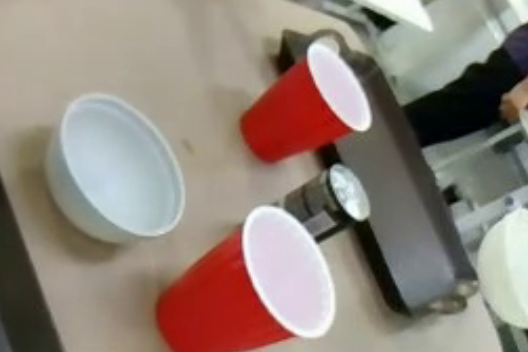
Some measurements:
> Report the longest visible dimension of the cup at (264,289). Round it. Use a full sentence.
The longest measurement of the cup at (264,289) is around 5 inches.
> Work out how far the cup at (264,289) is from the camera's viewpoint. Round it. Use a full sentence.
The depth of the cup at (264,289) is 20 inches.
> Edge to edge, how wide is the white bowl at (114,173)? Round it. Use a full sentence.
The white bowl at (114,173) is approximately 4 inches in width.
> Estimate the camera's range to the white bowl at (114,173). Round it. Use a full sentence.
Looking through the camera, the white bowl at (114,173) is about 23 inches away.
